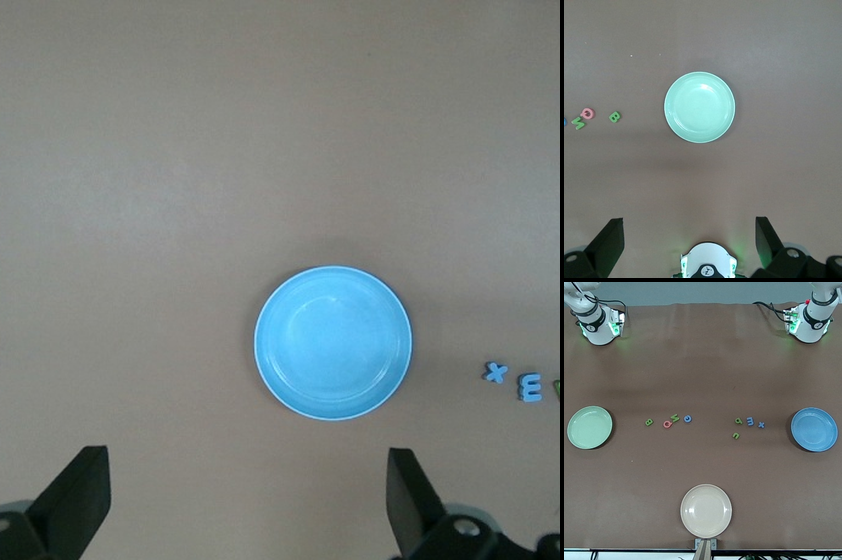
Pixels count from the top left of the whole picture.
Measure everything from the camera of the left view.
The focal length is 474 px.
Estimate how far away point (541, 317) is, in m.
0.616
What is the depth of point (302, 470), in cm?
64.2
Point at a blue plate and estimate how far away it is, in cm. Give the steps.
Position in the image: (334, 342)
Edge pixels: (255, 343), (413, 343)
Size in the image = 413 - 255 = 158 px
Actual size: about 20.0 cm
Distance = focal length * actual size / size in the image = 474 * 20.0 / 158 = 60.0 cm
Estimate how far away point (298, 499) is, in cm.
64.6
